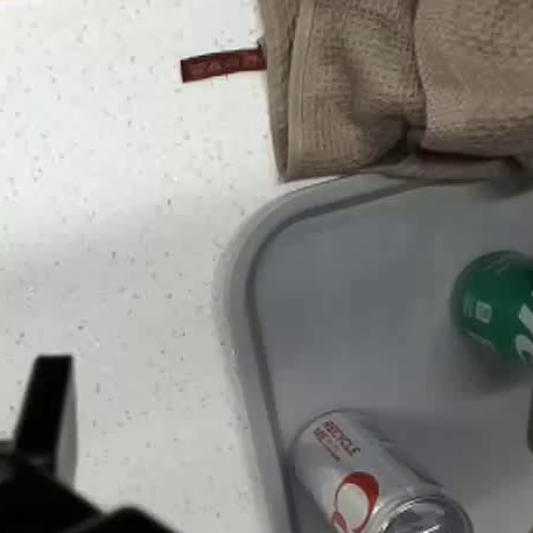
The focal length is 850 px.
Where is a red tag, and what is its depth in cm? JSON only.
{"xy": [207, 67], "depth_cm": 43.7}
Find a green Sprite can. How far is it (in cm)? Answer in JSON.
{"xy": [527, 306], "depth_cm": 43.6}
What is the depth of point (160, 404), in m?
0.479
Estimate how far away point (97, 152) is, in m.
0.436
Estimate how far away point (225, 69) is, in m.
0.440
